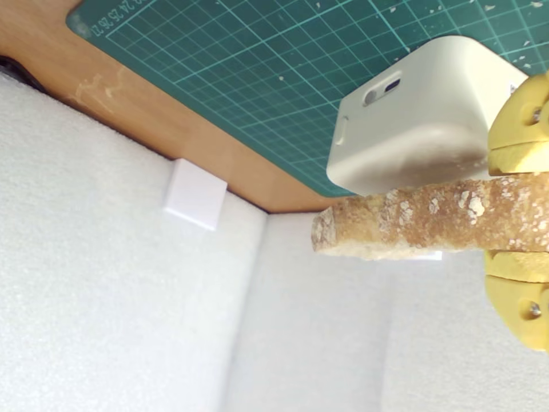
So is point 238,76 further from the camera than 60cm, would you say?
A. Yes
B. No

B

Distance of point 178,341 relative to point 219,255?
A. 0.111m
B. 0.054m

A

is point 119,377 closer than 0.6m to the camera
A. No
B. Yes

B

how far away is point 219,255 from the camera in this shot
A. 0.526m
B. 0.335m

A

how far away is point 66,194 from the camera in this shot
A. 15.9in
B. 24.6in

A

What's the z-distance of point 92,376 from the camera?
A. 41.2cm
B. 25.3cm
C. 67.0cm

A

